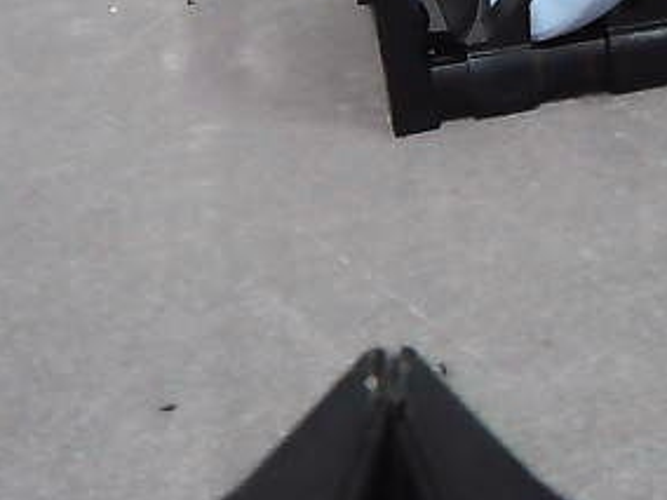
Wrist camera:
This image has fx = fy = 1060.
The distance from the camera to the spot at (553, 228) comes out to 32 centimetres.
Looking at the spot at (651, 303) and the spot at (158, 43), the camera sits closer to the spot at (651, 303).
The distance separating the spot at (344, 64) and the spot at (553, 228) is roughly 13 centimetres.
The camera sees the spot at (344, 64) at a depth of 41 centimetres.
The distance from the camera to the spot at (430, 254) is 32 centimetres.
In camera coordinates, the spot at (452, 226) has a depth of 33 centimetres.
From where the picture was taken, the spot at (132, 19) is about 47 centimetres away.
